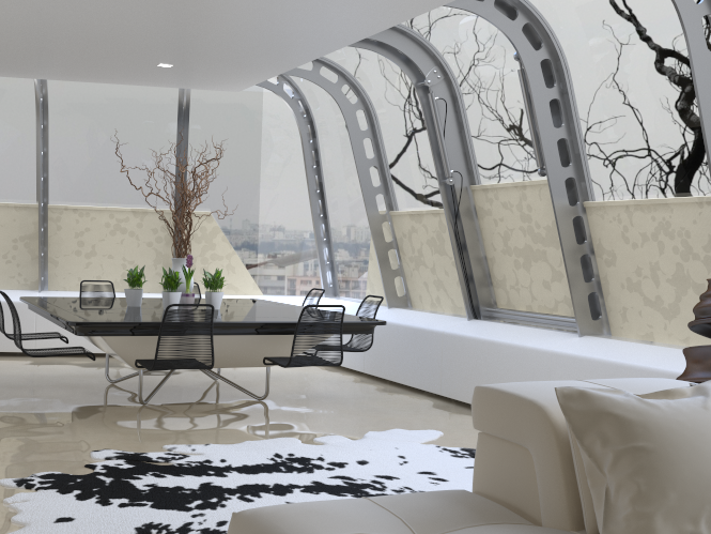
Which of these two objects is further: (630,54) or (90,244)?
(90,244)

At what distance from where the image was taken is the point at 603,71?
261 inches

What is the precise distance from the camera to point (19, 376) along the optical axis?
358 inches

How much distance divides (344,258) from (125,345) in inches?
181

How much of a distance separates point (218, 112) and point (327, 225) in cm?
187

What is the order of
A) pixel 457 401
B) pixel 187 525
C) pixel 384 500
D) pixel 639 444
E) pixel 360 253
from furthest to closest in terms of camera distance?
pixel 360 253, pixel 457 401, pixel 187 525, pixel 384 500, pixel 639 444

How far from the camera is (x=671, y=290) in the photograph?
6527 millimetres

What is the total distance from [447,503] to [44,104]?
28.3ft

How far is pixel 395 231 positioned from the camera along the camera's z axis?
988 centimetres

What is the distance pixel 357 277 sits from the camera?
36.6 feet

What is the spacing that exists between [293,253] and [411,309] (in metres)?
2.41

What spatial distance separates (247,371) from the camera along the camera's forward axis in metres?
10.0

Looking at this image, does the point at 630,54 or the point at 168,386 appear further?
the point at 168,386

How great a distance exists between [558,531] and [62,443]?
411 centimetres

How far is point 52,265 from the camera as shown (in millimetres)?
11010

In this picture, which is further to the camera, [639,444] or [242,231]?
[242,231]

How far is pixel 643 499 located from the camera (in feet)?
8.72

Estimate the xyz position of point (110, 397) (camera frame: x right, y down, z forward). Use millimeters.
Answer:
(-2078, 1106, 8029)

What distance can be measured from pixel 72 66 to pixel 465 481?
213 inches

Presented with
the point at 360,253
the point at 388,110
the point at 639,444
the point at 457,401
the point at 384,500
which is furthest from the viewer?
the point at 360,253

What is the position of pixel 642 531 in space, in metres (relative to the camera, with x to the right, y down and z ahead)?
(0.79, 0.72, 2.62)

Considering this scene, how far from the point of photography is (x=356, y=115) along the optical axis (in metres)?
10.1

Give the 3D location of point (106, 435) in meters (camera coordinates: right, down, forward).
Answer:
(-1.70, 1.15, 6.46)
